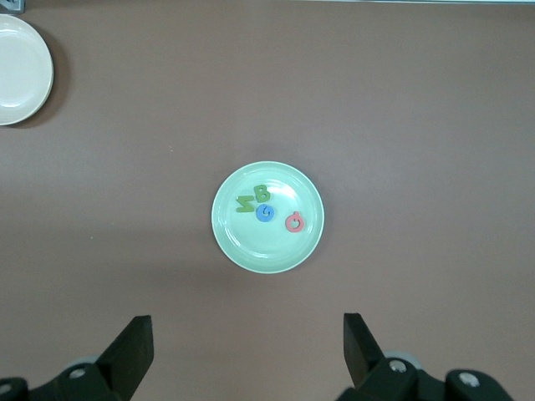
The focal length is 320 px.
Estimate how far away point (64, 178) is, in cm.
60.3
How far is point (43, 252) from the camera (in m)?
0.61
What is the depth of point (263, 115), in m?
0.59
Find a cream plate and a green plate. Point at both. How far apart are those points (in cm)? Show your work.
Cream plate: at (22, 58), depth ~ 59.1 cm
Green plate: at (267, 250), depth ~ 58.8 cm
Offset in the image plane ~ 57.4 cm
Depth offset = 59.1 - 58.8 = 0.3 cm
Total distance = sqrt(offset in the image plane**2 + depth offset**2) = sqrt(57.4**2 + 0.3**2) = 57.4 cm
